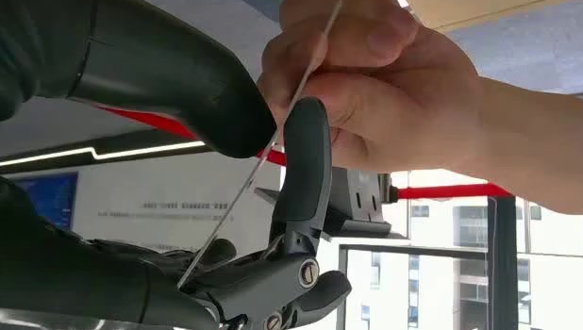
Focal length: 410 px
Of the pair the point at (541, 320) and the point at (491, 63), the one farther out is the point at (541, 320).
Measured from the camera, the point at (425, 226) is 3.40 metres away.
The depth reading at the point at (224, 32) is 2.16 metres.
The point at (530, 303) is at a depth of 2.92 metres.
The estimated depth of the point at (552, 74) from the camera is 2.55 metres.
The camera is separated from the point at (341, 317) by 3.64 metres.
